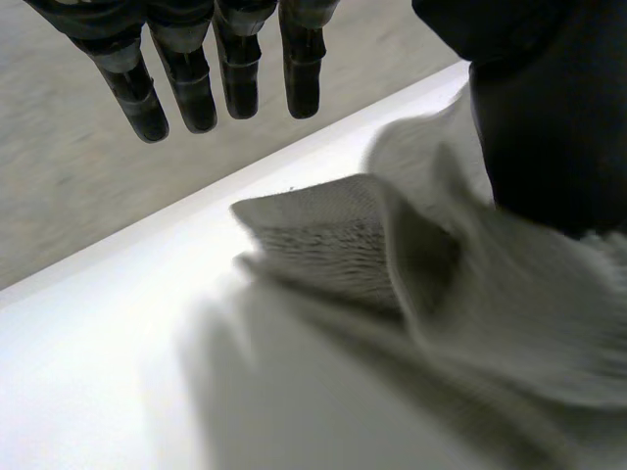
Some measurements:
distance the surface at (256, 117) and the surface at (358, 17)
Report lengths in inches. 11.0 inches
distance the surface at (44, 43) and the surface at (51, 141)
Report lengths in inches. 5.1 inches
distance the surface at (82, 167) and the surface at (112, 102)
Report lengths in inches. 4.2 inches
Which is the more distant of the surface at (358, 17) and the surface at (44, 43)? the surface at (358, 17)
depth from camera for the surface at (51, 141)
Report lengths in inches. 21.3 inches
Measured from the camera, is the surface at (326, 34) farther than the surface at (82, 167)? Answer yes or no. yes
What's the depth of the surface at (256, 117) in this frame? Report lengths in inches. 26.4 inches
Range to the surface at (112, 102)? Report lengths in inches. 22.3 inches
